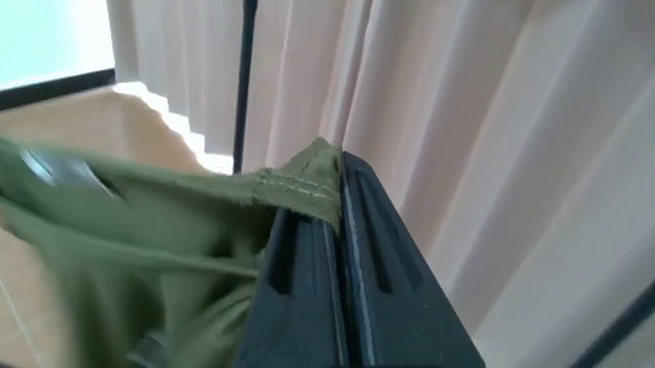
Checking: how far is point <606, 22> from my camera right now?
Maybe 631 mm.
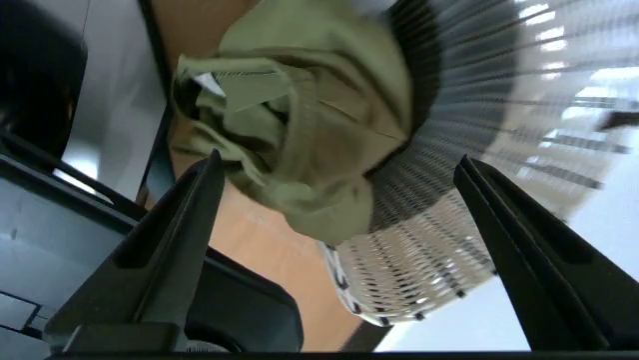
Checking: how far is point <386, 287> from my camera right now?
Maybe 351 mm.
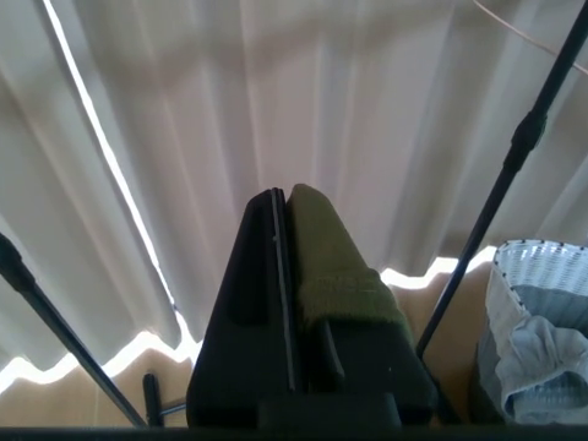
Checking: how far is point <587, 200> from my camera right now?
Maybe 1275 mm.
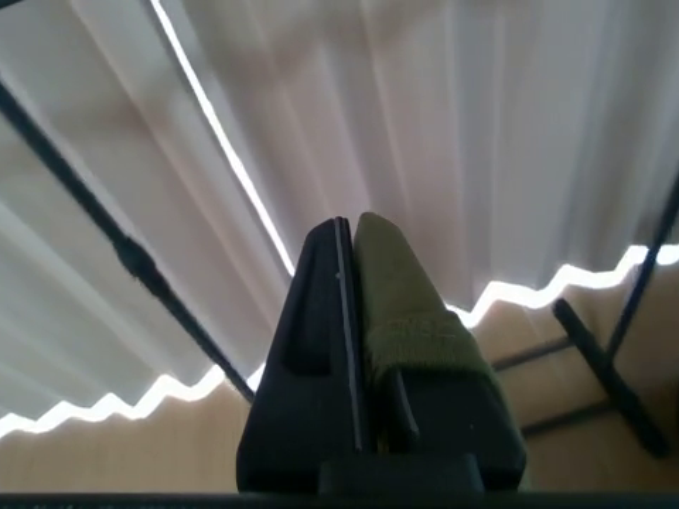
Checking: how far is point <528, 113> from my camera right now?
Maybe 820 mm.
